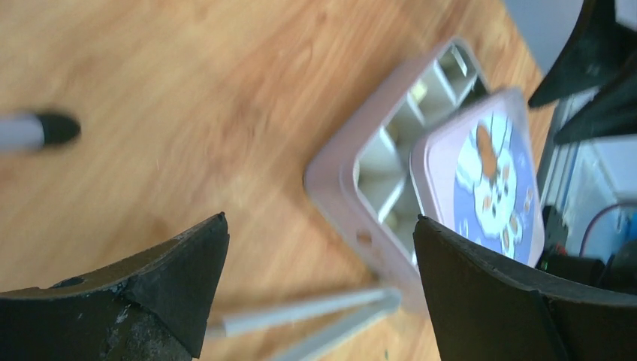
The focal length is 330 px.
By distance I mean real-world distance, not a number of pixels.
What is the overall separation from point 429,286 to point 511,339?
0.056 meters

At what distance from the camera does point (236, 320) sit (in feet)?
0.656

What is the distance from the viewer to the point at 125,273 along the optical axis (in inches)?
3.14

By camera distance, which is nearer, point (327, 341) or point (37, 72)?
point (37, 72)

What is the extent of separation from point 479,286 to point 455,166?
0.160 meters

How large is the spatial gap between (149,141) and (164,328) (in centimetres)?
13.1

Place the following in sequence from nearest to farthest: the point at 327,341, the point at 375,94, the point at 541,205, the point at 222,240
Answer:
1. the point at 222,240
2. the point at 327,341
3. the point at 375,94
4. the point at 541,205

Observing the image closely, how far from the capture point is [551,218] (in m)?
0.471

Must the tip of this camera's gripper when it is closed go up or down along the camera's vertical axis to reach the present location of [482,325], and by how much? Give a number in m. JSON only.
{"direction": "down", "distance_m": 0.021}

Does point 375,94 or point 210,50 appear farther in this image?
point 375,94

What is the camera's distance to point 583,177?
56.2 centimetres

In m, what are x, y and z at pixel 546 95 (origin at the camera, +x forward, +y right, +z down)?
(0.317, 0.219, -0.087)

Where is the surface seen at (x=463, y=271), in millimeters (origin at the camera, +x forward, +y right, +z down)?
(99, 43, 27)

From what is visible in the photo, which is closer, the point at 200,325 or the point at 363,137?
the point at 200,325

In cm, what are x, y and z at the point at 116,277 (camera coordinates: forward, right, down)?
(7.7, -5.0, 2.2)

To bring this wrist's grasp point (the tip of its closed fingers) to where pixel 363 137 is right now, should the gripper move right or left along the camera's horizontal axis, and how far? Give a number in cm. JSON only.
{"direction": "right", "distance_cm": 2.7}

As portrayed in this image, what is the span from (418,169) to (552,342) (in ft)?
0.529

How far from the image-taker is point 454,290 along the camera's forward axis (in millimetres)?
105

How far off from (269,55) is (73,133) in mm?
131

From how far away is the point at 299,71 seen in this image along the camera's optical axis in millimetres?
248

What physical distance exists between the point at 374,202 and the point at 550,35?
470mm

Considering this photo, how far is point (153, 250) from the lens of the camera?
0.098 meters

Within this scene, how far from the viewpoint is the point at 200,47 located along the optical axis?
0.206 m

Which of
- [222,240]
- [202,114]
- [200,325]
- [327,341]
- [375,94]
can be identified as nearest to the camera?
[200,325]

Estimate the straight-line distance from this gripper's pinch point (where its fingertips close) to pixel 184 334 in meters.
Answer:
0.071

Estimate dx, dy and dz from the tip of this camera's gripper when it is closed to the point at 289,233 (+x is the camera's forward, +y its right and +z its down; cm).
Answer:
(8.7, -2.4, 1.9)

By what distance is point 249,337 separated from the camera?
21.5cm
